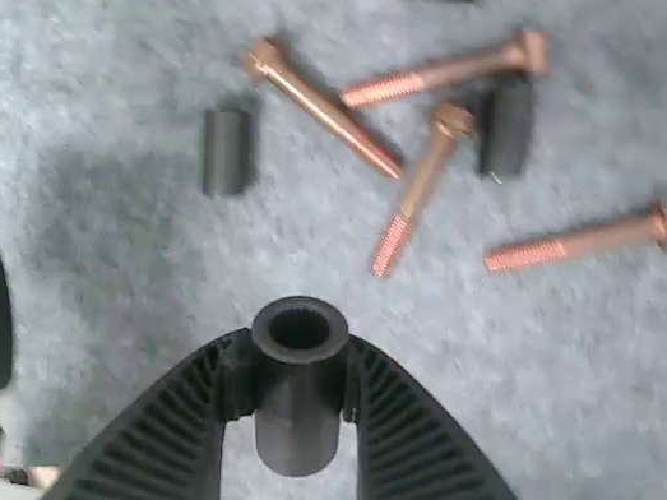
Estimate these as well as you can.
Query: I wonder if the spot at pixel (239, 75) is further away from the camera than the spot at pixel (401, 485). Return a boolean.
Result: true
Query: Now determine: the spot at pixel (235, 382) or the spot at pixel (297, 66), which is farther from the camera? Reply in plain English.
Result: Probably the spot at pixel (297, 66).
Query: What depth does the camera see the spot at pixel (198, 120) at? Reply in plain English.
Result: 23.5 centimetres from the camera.
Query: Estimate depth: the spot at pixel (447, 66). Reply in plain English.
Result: About 21.3 centimetres.
